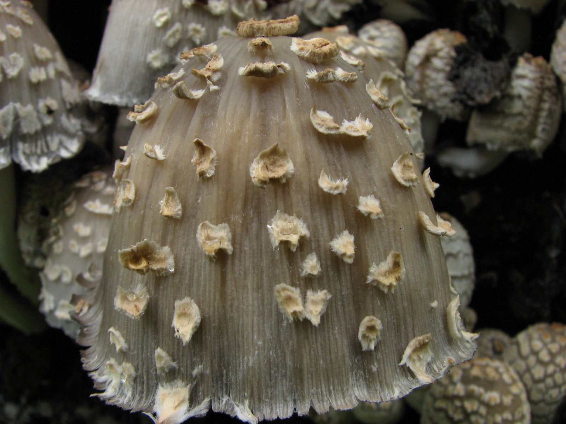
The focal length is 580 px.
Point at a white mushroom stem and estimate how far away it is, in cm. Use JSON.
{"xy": [470, 160], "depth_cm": 11.6}
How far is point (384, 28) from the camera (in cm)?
10.8
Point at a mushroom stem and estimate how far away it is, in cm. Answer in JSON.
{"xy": [518, 28], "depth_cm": 11.5}
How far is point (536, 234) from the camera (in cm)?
12.0
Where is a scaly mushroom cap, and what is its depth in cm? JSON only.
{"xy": [77, 248], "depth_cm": 9.7}
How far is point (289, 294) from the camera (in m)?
0.07
